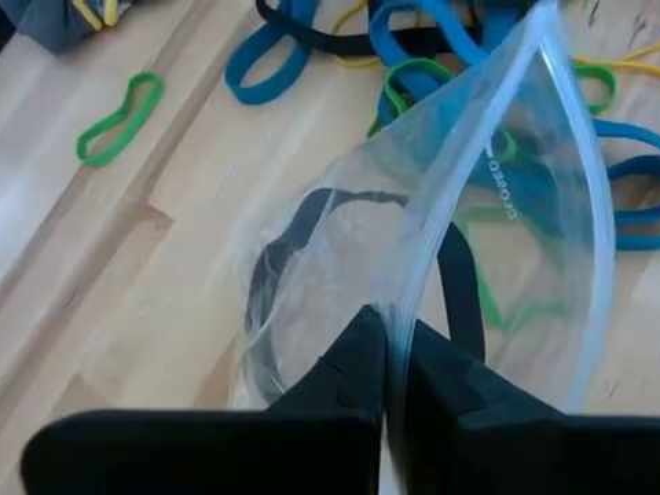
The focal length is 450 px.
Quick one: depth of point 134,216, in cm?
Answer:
In camera coordinates, point 134,216 has a depth of 26.6cm.
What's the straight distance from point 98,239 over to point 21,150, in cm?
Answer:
The 3D distance between point 98,239 and point 21,150 comes to 10.6cm.
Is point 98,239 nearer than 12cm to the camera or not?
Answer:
no
